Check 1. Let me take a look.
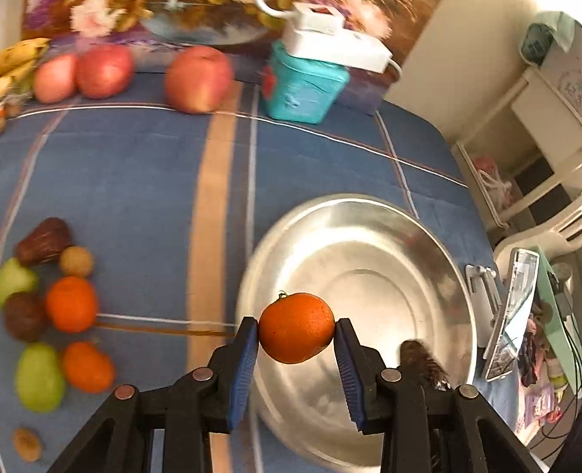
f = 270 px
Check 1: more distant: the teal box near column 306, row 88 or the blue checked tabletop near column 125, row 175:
teal box
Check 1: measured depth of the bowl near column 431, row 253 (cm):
24.5
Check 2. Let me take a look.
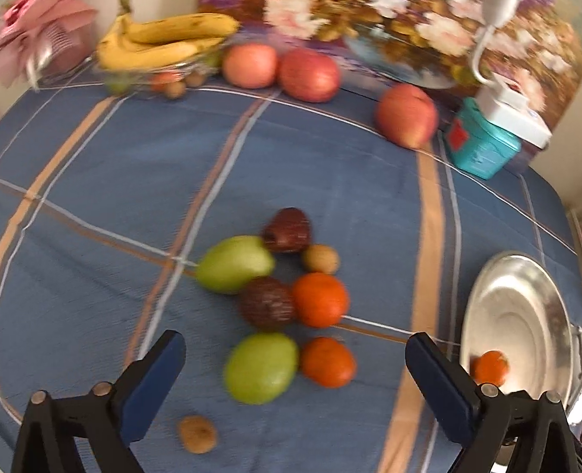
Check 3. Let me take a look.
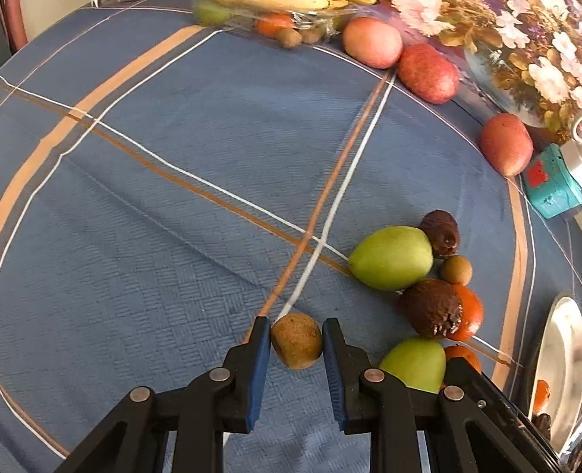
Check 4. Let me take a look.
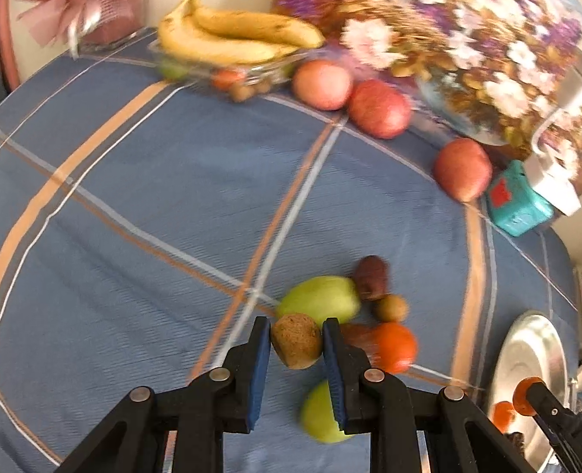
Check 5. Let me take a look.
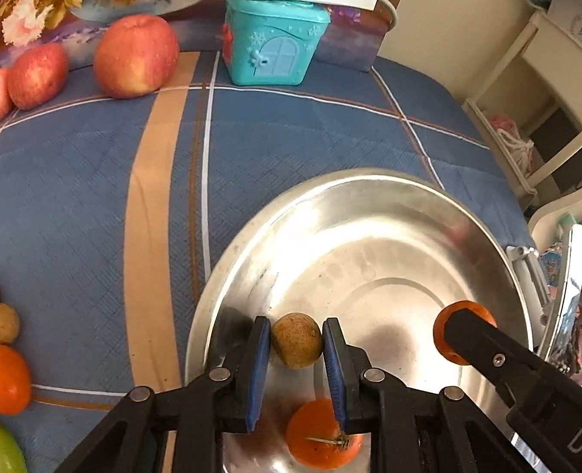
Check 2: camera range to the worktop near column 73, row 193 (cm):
20.5
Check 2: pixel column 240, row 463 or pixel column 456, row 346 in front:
pixel column 240, row 463
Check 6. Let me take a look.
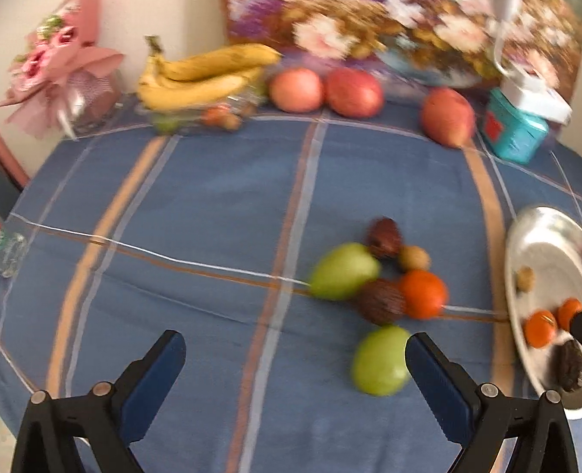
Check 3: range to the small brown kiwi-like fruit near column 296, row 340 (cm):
10.3
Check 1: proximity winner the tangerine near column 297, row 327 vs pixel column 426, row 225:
tangerine near column 297, row 327
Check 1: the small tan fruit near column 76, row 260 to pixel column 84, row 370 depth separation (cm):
3.2
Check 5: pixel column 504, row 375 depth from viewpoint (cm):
6.3
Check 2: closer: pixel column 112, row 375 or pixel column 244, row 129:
pixel column 112, row 375
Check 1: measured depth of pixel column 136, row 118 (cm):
22.7
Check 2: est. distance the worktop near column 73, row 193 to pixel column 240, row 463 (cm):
28.8
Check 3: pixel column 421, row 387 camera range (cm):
11.0
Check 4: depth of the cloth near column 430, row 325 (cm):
20.1
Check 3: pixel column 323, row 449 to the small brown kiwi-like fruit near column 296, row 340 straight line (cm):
8.2
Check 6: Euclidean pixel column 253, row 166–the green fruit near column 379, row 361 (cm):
22.6
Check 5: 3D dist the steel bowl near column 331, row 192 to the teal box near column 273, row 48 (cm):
14.3
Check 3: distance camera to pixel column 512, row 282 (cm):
19.0
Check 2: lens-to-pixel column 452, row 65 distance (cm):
25.6
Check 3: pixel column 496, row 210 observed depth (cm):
21.5
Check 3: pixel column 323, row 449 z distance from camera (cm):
11.5
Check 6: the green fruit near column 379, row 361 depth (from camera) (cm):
13.8
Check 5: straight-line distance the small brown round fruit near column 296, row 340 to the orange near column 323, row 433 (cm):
4.4
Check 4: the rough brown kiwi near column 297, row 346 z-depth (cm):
10.7
